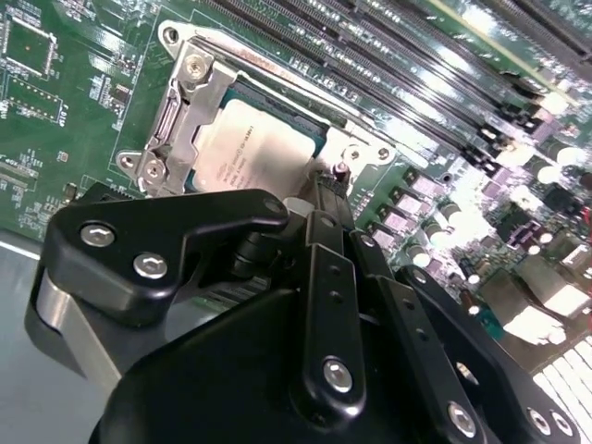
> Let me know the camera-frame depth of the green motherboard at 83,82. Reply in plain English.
Somewhere near 14.0 centimeters.
